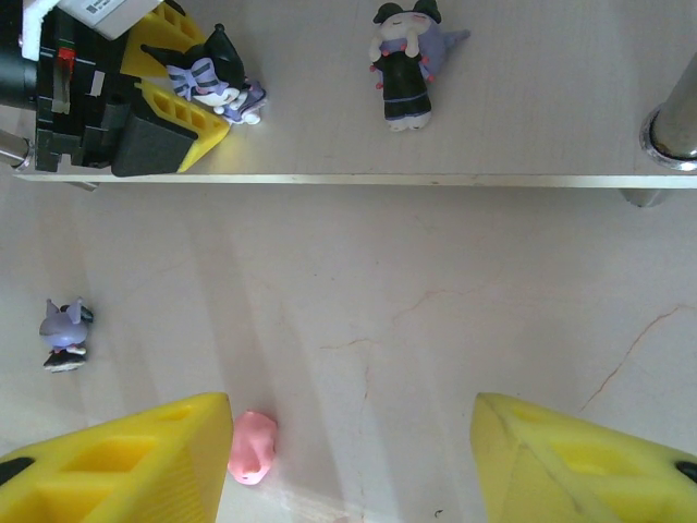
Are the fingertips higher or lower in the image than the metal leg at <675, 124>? lower
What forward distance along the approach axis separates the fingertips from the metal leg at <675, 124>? 96 mm
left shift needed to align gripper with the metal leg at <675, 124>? no
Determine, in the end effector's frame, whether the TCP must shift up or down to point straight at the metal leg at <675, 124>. up
